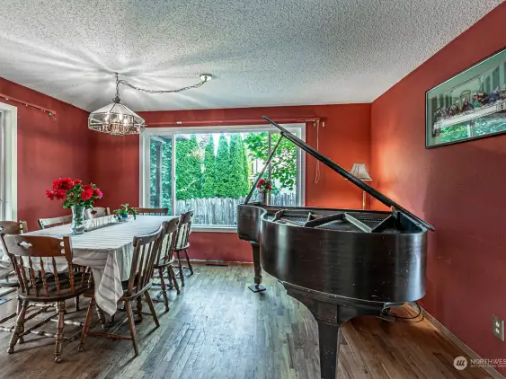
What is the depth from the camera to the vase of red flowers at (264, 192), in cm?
389.6
